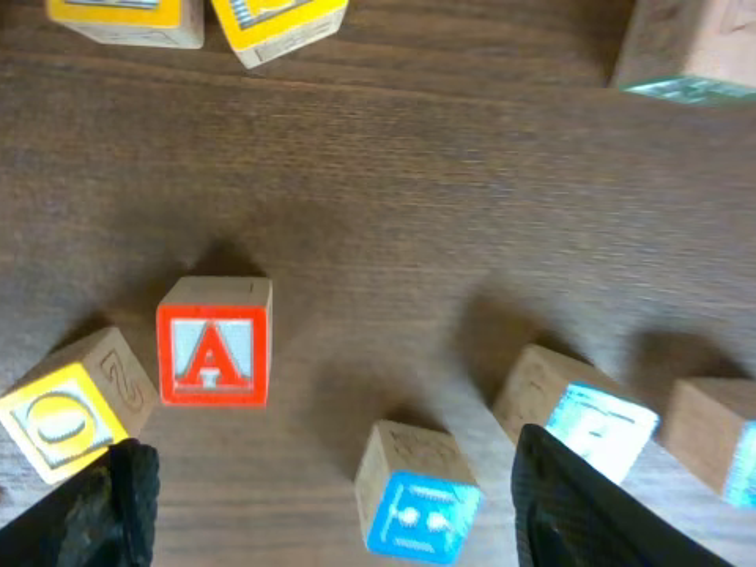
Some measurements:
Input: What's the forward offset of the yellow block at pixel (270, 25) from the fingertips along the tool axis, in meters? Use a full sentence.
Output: The forward distance from the fingertips along the gripper's axis to the yellow block at pixel (270, 25) is 0.06 meters.
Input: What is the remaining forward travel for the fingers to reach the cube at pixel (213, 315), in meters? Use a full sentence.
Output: The along-axis distance from the fingertips to the cube at pixel (213, 315) works out to 0.05 meters.
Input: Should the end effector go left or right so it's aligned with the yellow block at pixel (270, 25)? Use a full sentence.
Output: With the gripper as reference, the yellow block at pixel (270, 25) sits to the left.
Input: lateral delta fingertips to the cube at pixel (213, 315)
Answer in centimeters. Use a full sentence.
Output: The left/right gap between the gripper fingers and the cube at pixel (213, 315) measures 3 centimeters left.
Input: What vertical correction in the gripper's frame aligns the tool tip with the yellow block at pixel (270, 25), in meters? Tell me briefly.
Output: Go 0.07 meters up.
